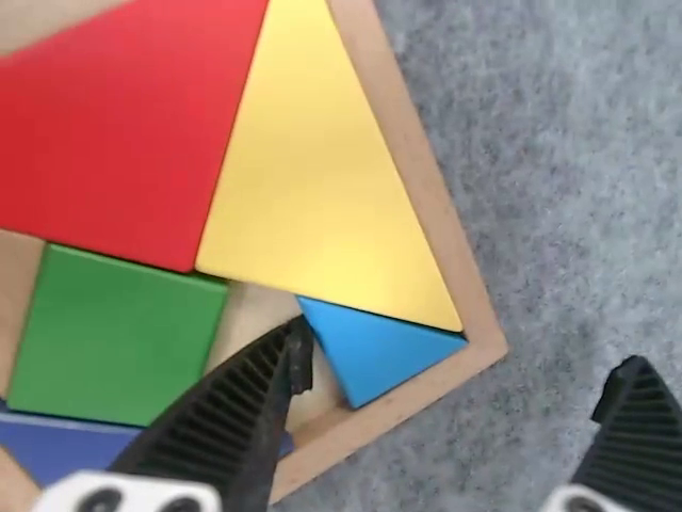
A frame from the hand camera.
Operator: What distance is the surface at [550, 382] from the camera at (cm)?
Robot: 14.6 cm
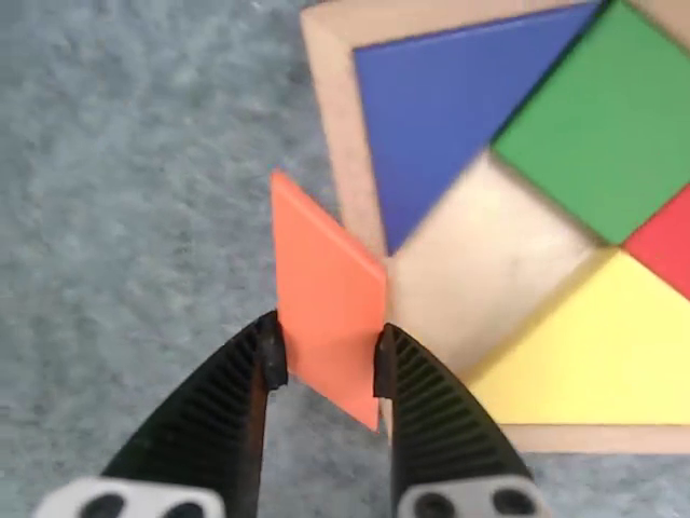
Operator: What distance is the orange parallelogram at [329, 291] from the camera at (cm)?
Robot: 12.4 cm
